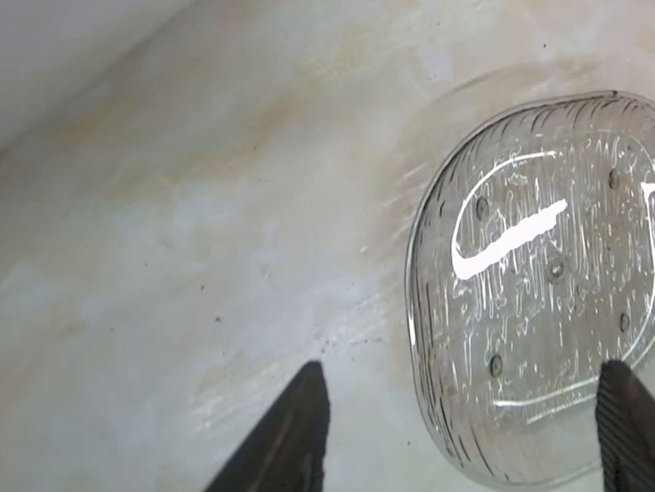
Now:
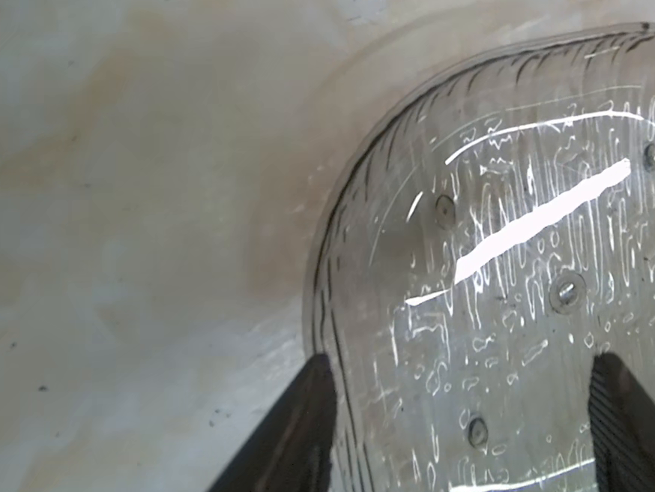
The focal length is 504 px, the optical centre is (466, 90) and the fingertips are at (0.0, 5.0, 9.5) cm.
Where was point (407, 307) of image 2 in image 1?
[455, 274]
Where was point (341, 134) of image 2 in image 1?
[421, 153]
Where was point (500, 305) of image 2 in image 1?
[513, 276]
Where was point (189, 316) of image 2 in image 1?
[316, 273]
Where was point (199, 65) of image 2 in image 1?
[336, 104]
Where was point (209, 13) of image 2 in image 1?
[344, 71]
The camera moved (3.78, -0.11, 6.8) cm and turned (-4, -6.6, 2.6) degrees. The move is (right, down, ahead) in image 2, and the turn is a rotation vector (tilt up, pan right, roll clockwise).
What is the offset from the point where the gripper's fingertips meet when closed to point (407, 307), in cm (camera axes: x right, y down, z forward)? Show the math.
In image 1: (455, 274)
Lens distortion: small
With the camera's turn undone = (455, 274) rotated by (4, 6.6, -2.6) degrees = (520, 235)
Disparity in x = 520 - 407 = 113 px
Pixels from centre = 520 - 466 = 54 px
Depth = (focal length * move right - pixels from centre * move ahead) / disparity = (504 * 3.78 - 54 * 6.8) / 113 = (1905.12 - 367.2) / 113 = 1537.92 / 113 = 13.6 cm
Right of the camera ≈ -1.6 cm
Down from the camera ≈ 5.5 cm
Offset = (right, down, depth) - fingertips = (-1.6, 5.5, 13.6) - (0.0, 5.0, 9.5) = (-1.6, 0.5, 4.1) cm
If I closed now, would that point be between the fingertips? no
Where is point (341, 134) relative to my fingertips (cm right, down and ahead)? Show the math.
In image 1: (421, 153)
Lens distortion: small
With the camera's turn undone = (421, 153) rotated by (4, 6.6, -2.6) degrees = (481, 118)
Disparity in x = 481 - 341 = 140 px
Pixels from centre = 481 - 466 = 15 px
Depth = (focal length * move right - pixels from centre * move ahead) / disparity = (504 * 3.78 - 15 * 6.8) / 140 = (1905.12 - 102) / 140 = 1803.12 / 140 = 12.9 cm
Right of the camera = (x - centre x) * depth / focal length = (341 - 466) * 12.9 / 504 = -3.2 cm
Down from the camera = (y - centre y) * depth / focal length = (134 - 90) * 12.9 / 504 = 1.1 cm
Offset = (right, down, depth) - fingertips = (-3.2, 1.1, 12.9) - (0.0, 5.0, 9.5) = (-3.2, -3.9, 3.4) cm
If I closed now, would that point be between the fingertips? no
